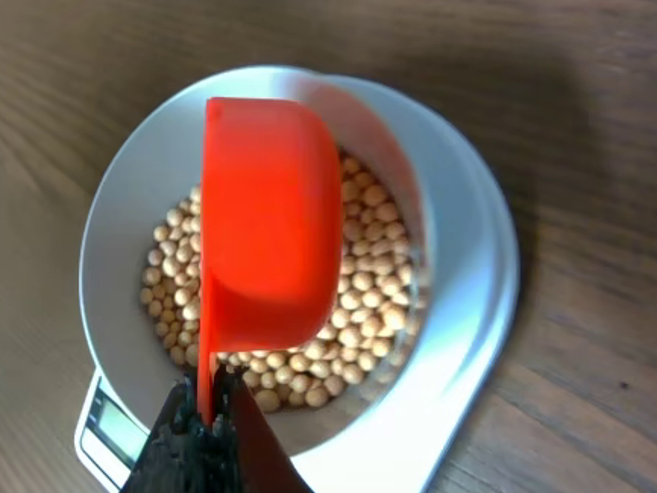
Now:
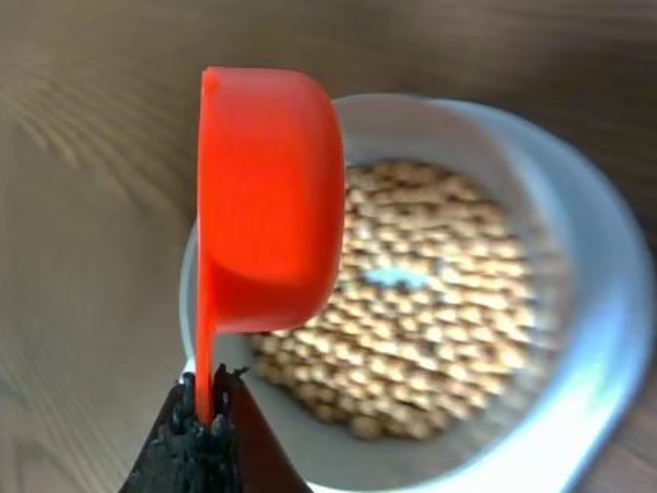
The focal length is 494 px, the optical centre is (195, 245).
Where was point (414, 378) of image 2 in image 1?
[310, 348]
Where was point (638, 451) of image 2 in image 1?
[511, 399]
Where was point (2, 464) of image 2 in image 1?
out of view
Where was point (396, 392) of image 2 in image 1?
[294, 363]
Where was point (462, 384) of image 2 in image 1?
[352, 350]
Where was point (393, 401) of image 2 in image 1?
[291, 372]
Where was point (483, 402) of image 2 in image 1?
[370, 365]
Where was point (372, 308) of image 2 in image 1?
hidden
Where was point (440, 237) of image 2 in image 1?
hidden
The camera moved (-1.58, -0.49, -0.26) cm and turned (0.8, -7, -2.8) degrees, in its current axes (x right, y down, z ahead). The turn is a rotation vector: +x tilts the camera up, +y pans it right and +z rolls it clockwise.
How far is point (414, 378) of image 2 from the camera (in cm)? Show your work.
Match in image 1: (310, 348)
Lens distortion: small
Without the rotation = (310, 348) rotated by (-0.8, 7, 2.8) degrees = (371, 366)
Shift in x = 371 − 414 = -43 px
Pixels from centre = 371 − 195 = 176 px
Depth = (focal length × move right − pixels from centre × move ahead) / shift = (494 × (-1.58) − 176 × (-0.26)) / (-43) = (-780.52 − (-45.76)) / (-43) = -734.76 / (-43) = 17.1 cm
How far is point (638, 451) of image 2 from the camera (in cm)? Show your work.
Match in image 1: (511, 399)
Lens distortion: small
Without the rotation = (511, 399) rotated by (-0.8, 7, 2.8) degrees = (596, 440)
Shift in x = 596 − 638 = -42 px
Pixels from centre = 596 − 195 = 401 px
Depth = (focal length × move right − pixels from centre × move ahead) / shift = (494 × (-1.58) − 401 × (-0.26)) / (-42) = (-780.52 − (-104.26)) / (-42) = -676.26 / (-42) = 16.1 cm
